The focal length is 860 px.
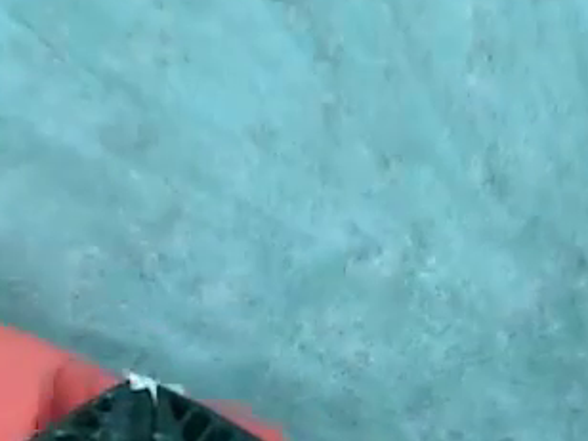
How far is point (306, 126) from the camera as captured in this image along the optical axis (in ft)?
0.508

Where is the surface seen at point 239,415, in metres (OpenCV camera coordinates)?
(-0.009, 0.034, 0.149)

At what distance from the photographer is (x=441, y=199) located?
162mm

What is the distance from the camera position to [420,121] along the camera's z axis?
0.161 metres

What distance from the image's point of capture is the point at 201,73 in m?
0.150

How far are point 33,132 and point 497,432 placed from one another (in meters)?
0.100

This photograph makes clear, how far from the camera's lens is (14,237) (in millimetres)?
141

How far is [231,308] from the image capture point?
0.495 feet

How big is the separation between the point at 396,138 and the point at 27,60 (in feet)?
0.214

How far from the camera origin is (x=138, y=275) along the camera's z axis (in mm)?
146

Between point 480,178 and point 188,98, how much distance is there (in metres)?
0.056

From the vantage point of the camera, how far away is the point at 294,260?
6.07 inches

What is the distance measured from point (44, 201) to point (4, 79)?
0.021 metres

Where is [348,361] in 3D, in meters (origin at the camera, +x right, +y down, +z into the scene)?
(0.010, 0.026, 0.157)

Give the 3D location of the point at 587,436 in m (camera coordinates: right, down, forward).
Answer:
(0.056, 0.042, 0.170)

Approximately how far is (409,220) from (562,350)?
40 millimetres

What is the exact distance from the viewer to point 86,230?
14.4cm

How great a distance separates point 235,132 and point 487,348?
0.062 metres
